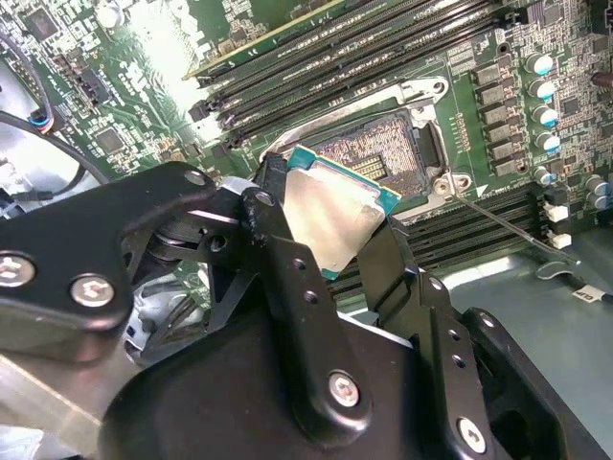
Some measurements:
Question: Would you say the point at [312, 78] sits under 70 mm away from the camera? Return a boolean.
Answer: false

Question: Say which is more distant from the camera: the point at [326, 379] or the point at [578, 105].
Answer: point at [578, 105]

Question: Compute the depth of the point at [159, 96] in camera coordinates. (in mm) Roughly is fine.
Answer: 192

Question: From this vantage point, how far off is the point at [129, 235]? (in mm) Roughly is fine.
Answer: 77

